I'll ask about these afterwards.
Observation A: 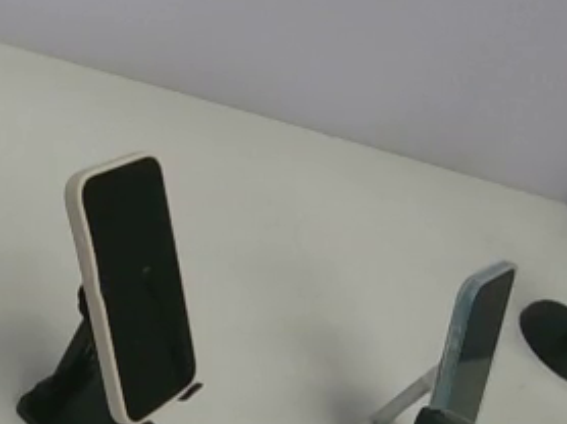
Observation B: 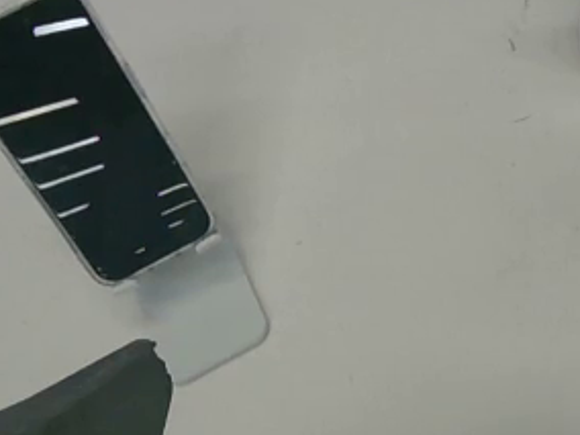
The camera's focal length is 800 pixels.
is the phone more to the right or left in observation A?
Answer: Left
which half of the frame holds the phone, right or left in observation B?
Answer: Left
